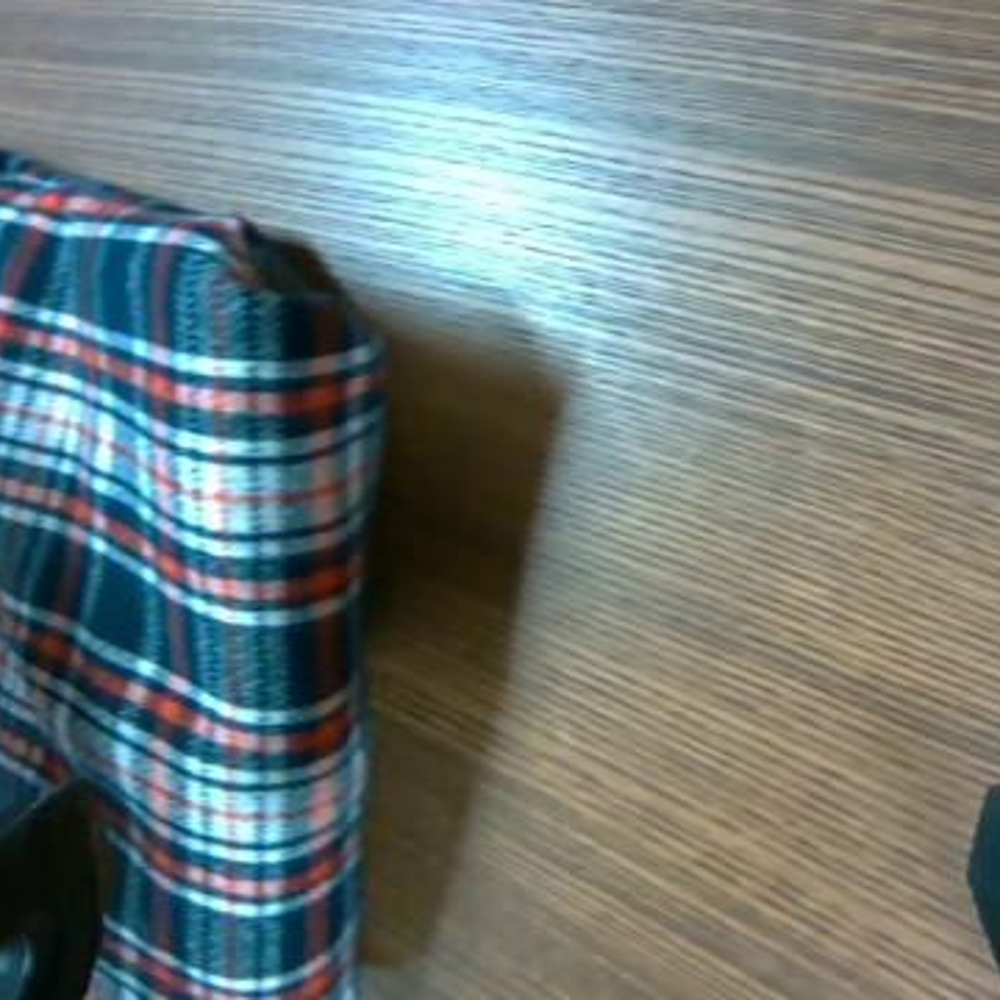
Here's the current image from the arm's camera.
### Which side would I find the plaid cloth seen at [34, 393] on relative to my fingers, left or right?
left

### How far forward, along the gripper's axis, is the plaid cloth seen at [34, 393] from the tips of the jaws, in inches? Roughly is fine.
6 inches

